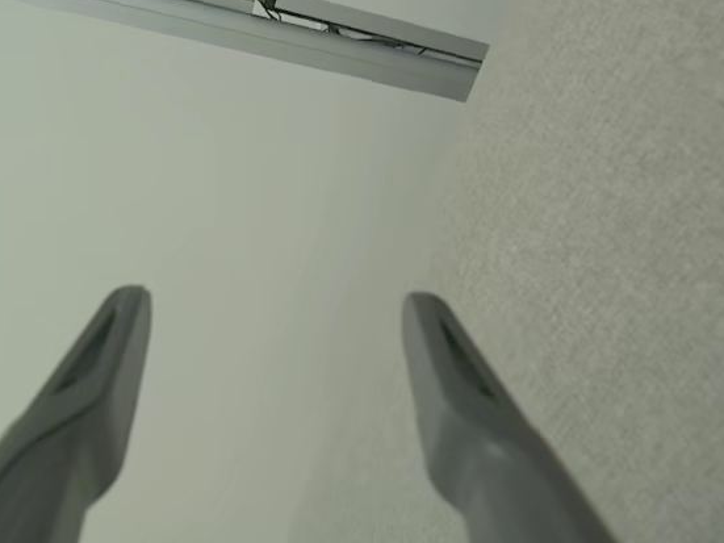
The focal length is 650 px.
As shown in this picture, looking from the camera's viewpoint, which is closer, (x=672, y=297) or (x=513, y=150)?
(x=672, y=297)

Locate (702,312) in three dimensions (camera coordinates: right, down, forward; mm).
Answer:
(89, 11, 179)

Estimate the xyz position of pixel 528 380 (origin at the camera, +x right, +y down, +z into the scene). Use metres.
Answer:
(0.062, 0.041, 0.250)

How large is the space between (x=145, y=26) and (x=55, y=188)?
0.720 feet

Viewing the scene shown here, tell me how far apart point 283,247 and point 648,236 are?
0.604 m

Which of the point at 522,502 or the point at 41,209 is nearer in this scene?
the point at 522,502

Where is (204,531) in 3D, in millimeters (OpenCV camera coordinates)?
(-279, 460, 1109)

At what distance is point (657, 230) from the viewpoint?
0.658 feet

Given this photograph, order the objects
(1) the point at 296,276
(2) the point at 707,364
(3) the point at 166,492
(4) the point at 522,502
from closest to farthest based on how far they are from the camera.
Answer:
(4) the point at 522,502 → (2) the point at 707,364 → (1) the point at 296,276 → (3) the point at 166,492

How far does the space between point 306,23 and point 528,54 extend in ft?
1.234

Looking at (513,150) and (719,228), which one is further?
(513,150)

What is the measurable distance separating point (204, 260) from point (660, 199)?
643 mm

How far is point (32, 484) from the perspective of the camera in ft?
0.221

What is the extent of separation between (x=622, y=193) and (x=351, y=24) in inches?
18.98

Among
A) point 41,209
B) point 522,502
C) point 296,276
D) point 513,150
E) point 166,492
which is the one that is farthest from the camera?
point 166,492

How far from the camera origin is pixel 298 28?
2.099 ft

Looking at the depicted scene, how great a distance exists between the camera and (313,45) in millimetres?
648

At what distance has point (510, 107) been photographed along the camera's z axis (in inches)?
12.70

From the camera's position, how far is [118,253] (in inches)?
29.88

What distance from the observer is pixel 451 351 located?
0.307ft

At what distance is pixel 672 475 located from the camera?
0.179 m

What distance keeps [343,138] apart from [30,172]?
354 millimetres

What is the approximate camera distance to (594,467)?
0.208 meters
